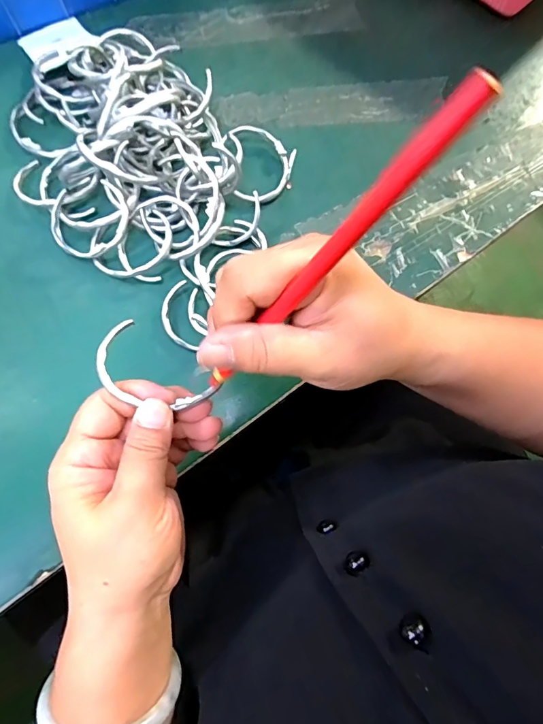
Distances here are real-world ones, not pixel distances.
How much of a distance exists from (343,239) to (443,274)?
0.209m

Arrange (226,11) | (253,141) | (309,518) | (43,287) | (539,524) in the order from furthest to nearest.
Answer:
(226,11)
(253,141)
(43,287)
(309,518)
(539,524)

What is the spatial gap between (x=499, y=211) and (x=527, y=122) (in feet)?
0.308

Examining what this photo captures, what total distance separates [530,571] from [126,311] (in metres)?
0.288

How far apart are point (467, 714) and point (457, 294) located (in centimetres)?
106.5

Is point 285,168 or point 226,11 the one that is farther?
point 226,11

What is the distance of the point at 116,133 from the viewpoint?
11.59 inches

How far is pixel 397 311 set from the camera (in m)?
0.185

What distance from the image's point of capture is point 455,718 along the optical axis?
0.135 meters

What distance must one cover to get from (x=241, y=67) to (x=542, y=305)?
3.374 ft

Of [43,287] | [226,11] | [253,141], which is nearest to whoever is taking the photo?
[43,287]

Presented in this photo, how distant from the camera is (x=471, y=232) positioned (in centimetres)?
33.4

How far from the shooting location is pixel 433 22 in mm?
389

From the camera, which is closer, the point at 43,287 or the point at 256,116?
the point at 43,287

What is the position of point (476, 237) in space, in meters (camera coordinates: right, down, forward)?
(0.165, -0.100, 0.334)

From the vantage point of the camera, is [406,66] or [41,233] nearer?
[41,233]

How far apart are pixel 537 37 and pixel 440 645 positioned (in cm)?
50.4

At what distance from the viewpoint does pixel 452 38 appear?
38.5 cm

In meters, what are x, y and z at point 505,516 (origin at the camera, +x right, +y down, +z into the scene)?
(0.101, 0.067, 0.180)

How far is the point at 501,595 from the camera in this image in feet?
0.516

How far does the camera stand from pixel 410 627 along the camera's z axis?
156mm

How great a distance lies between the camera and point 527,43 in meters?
0.384

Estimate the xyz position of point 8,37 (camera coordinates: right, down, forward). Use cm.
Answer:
(-23.8, -29.3, 37.6)
